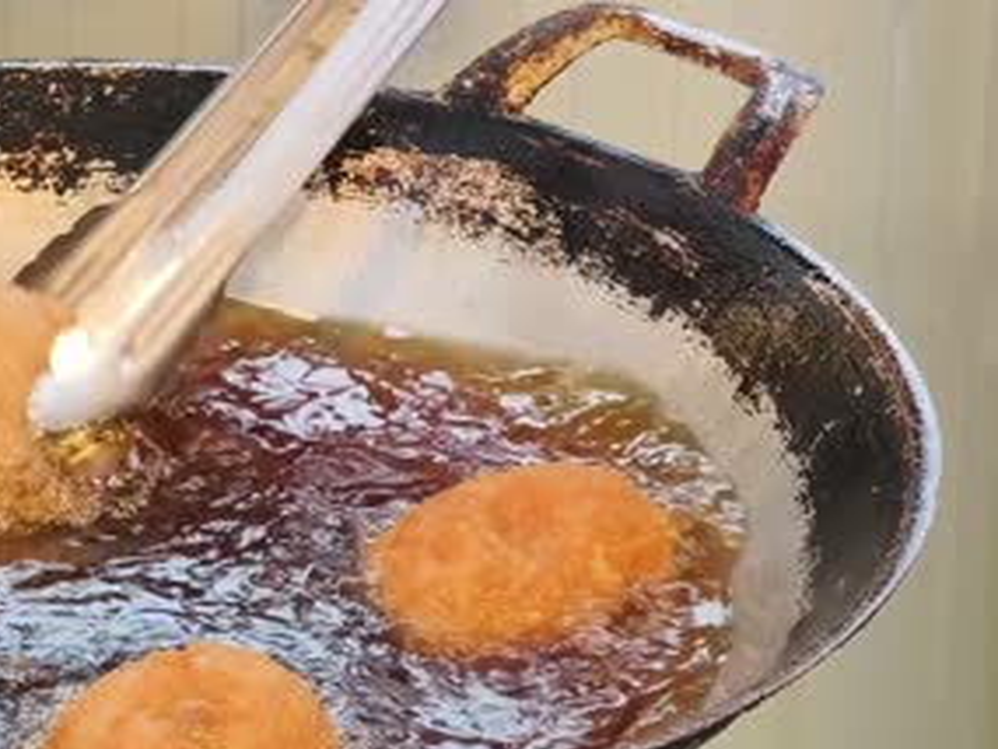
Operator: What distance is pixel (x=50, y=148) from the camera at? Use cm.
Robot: About 122.8 cm
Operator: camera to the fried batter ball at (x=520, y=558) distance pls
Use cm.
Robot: About 103.3 cm
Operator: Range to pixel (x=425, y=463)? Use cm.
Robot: About 111.4 cm
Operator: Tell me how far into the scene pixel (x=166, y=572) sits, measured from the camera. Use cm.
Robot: About 105.5 cm
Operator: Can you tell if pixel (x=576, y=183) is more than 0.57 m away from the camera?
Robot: Yes
